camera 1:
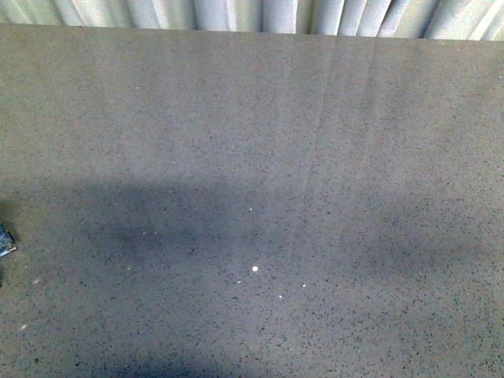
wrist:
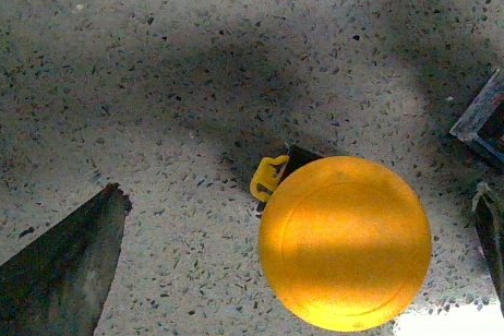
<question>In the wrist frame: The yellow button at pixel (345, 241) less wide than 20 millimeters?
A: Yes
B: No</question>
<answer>B</answer>
